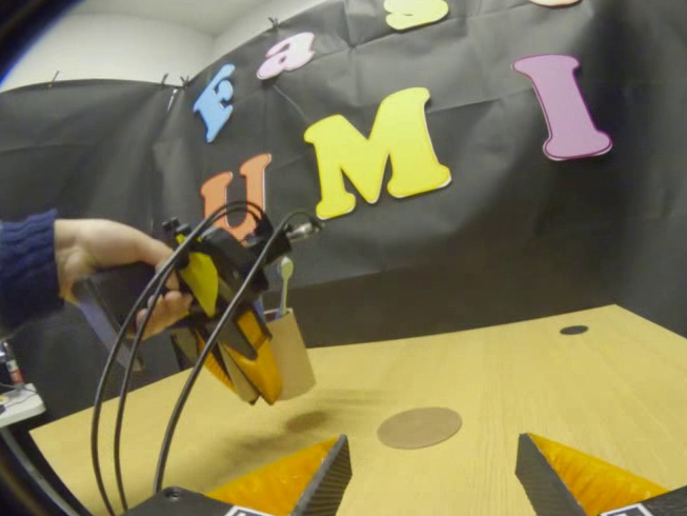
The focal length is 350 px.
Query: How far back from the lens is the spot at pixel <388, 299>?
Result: about 77.5 centimeters
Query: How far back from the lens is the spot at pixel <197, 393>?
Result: about 62.8 centimeters
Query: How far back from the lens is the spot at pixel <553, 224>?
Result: about 58.5 centimeters
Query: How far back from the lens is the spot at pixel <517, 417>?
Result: about 26.7 centimeters
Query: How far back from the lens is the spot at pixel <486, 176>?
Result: about 63.8 centimeters
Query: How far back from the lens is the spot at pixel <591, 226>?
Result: about 54.6 centimeters
